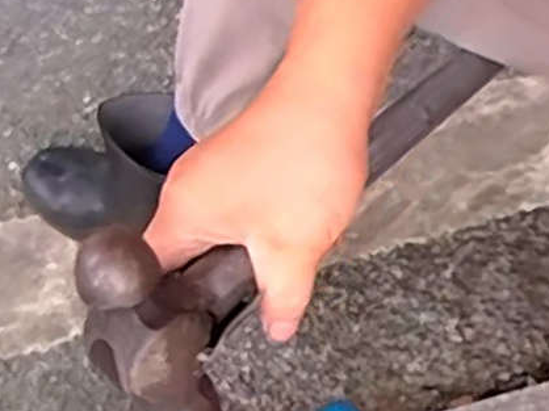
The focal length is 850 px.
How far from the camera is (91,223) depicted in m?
0.808

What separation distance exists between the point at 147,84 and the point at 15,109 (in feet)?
0.489

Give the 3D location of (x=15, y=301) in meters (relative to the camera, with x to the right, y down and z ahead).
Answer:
(-0.252, 0.093, 0.819)

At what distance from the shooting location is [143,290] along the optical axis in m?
0.317

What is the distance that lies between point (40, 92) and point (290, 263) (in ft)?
2.219

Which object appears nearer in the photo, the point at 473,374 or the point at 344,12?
the point at 344,12

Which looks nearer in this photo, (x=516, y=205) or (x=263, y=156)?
(x=263, y=156)

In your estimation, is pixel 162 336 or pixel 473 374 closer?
pixel 162 336

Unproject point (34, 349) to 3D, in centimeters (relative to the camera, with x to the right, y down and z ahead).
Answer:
(-22.6, 13.6, 79.3)

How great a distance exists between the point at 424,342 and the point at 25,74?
541mm

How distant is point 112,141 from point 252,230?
1.375ft

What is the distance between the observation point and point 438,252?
2.660ft

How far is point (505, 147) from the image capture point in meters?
0.872

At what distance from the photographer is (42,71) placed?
97.2cm

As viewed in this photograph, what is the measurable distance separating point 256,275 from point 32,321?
509mm

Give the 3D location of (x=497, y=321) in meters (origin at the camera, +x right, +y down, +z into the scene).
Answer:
(0.203, 0.106, 0.770)

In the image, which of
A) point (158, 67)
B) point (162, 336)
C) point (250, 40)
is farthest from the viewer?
point (158, 67)

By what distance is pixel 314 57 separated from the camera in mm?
340

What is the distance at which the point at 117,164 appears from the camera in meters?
0.754

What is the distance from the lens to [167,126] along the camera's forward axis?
74.1cm

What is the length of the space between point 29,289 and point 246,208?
53.5 centimetres

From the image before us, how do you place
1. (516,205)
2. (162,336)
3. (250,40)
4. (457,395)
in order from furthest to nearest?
(516,205)
(457,395)
(250,40)
(162,336)

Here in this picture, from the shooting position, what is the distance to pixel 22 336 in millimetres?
799
